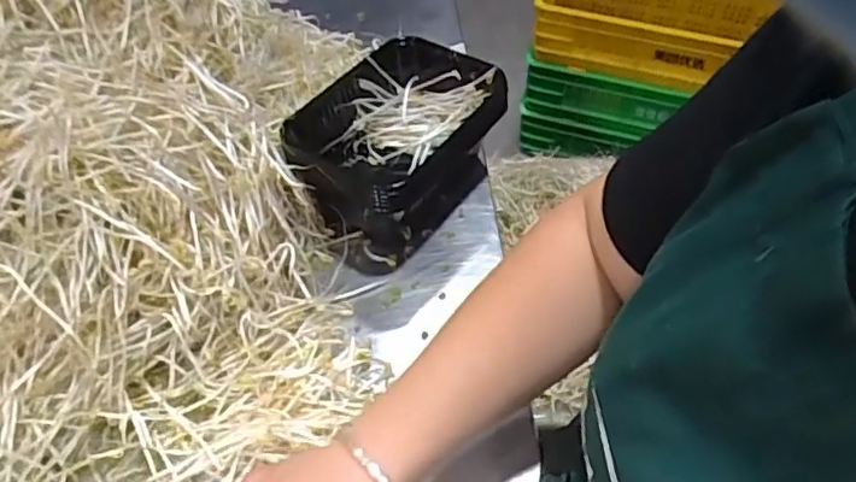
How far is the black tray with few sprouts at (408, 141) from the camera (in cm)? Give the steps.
Edge pixels: (319, 212), (501, 69)
True size ≈ 20.0 cm
Size in the image = √((501 − 319)² + (212 − 69)²) = 231 px
Focal length ≈ 680 px
Depth = focal length × true size / size in the image = 680 × 20.0 / 231 = 58.9 cm
